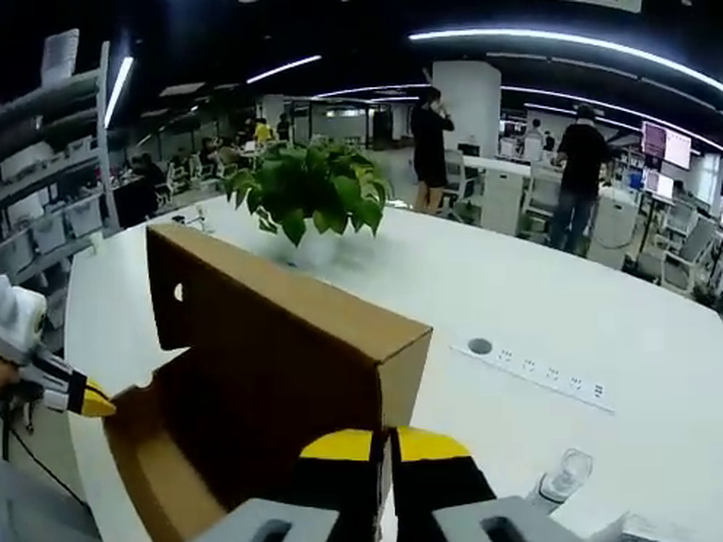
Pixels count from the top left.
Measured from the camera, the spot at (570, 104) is 3.96 m away.
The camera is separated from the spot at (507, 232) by 2.85 m.
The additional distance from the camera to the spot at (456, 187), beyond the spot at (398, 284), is 2.46 m.
